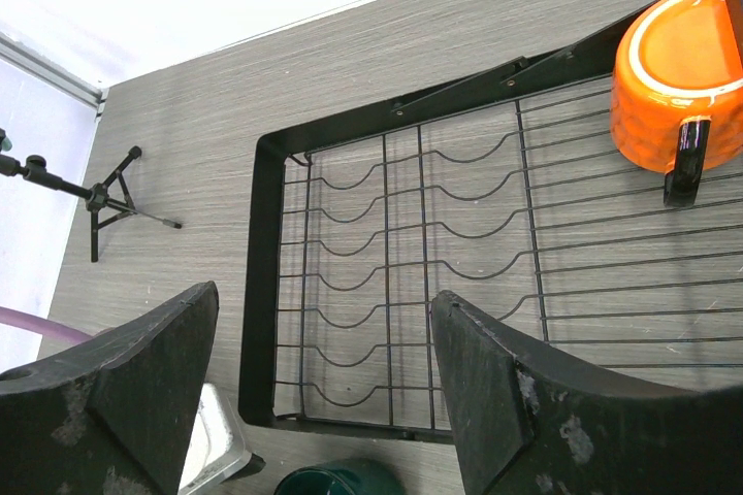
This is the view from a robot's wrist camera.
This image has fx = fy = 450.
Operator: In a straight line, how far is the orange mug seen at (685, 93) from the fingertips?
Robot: 0.246 m.
